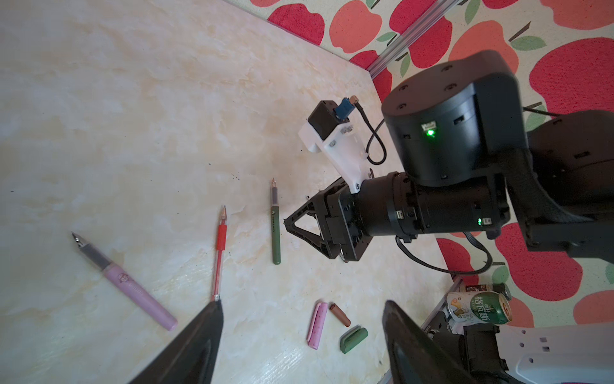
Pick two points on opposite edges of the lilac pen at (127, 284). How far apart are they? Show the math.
Actual size: about 12.4 cm
Edge pixels: (72, 234), (173, 327)
Apparent size = sqrt((173 - 72)^2 + (327 - 234)^2) = 137 px
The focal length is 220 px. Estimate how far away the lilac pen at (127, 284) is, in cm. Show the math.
Distance = focal length * actual size / apparent size = 220 * 12.4 / 137 = 19.9 cm
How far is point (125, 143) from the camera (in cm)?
24.8
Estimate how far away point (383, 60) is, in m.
0.784
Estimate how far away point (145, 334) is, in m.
0.205
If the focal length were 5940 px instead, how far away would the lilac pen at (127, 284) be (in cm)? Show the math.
Distance = focal length * actual size / apparent size = 5940 * 12.4 / 137 = 537.6 cm
